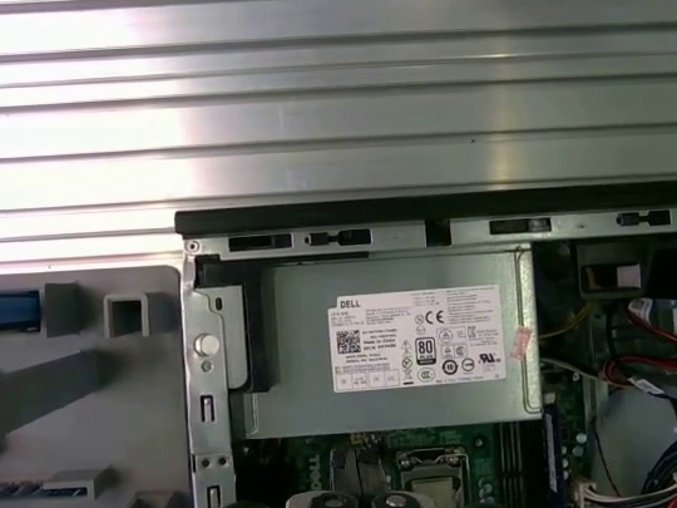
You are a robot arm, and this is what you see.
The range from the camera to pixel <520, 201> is 21.3 cm.
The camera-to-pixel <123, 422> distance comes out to 36.1 cm.
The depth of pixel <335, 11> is 38.8 cm.
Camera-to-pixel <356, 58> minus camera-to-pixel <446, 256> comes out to 16.6 cm.
